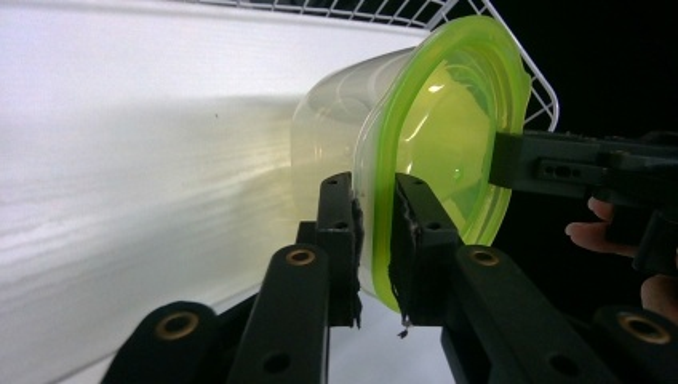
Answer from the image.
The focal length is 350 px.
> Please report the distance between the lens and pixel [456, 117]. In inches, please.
6.0
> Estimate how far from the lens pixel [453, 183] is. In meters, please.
0.158
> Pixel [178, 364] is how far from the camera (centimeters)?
4.9
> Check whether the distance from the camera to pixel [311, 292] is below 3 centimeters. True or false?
False
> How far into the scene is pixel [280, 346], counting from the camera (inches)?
2.0
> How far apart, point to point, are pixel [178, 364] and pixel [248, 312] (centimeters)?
1.7
